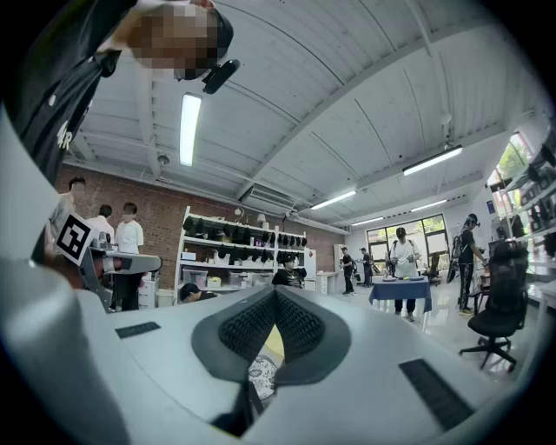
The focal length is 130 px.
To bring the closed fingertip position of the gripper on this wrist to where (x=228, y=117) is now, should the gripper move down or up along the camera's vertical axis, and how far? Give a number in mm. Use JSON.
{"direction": "up", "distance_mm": 1512}

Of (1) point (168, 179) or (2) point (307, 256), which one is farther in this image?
(2) point (307, 256)

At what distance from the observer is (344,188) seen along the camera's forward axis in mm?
3132

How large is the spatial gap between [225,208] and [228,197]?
29.5 cm

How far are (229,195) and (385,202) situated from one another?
4.905 meters

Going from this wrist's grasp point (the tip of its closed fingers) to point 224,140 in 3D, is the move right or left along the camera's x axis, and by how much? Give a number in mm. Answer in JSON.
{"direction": "left", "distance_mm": 858}

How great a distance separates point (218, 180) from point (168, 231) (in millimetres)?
1686

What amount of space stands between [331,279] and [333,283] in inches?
7.48

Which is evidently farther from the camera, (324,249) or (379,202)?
(324,249)

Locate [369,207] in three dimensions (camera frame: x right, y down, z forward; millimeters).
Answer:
(3279, -503, 4065)

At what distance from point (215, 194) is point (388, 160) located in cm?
399.3

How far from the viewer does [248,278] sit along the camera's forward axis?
2.460 metres

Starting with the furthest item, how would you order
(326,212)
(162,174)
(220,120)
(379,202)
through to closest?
(326,212)
(379,202)
(162,174)
(220,120)

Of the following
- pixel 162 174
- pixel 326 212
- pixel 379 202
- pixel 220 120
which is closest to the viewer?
pixel 220 120

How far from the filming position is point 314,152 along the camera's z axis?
83.69 inches

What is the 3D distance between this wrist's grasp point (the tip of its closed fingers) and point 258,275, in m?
2.765

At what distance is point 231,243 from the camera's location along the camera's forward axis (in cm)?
254.0

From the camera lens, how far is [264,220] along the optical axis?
3222mm

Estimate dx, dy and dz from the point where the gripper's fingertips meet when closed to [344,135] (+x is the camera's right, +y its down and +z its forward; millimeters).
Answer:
(1057, -1395, 1585)

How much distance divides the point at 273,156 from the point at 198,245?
240.5cm

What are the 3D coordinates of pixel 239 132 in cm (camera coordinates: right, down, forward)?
(-57.9, -137.7, 176.4)

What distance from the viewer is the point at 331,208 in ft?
14.231

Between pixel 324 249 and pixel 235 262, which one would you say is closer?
pixel 235 262

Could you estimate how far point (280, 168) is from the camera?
8.534ft

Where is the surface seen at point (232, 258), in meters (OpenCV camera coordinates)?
(-0.906, 0.756, 2.548)

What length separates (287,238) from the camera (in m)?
3.402

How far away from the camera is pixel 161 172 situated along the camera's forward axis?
8.256 feet
